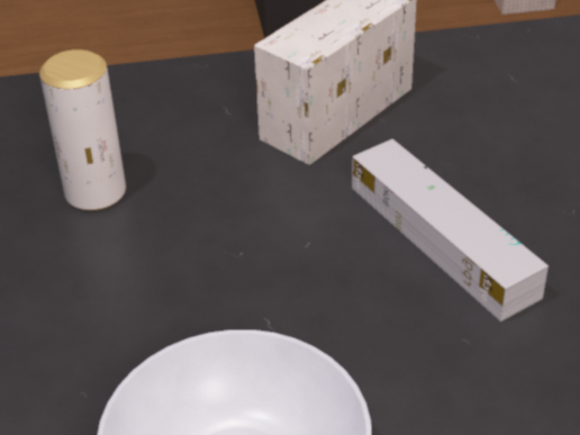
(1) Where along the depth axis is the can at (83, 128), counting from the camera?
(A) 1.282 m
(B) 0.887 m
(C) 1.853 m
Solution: B
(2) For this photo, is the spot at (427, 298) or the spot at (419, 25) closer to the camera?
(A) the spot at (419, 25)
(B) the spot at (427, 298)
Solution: B
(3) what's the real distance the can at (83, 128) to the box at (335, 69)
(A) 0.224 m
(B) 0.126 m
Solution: A
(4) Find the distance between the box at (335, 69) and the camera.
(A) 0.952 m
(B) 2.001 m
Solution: A
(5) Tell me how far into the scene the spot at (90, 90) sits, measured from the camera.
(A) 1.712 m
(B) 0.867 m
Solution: B
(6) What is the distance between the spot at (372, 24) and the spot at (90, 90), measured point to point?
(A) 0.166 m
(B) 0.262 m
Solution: B
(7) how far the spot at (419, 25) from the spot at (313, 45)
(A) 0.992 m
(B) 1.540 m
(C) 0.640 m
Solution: B
